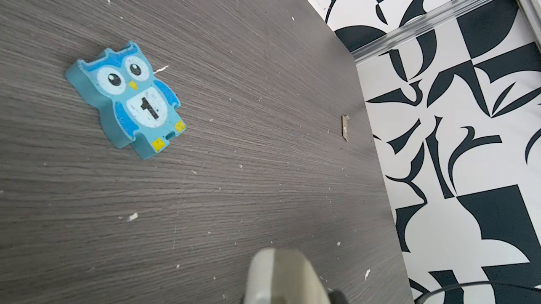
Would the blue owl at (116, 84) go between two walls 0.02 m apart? Nope
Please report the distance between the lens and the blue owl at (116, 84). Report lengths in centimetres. It's roughly 18.5 cm from the lens.
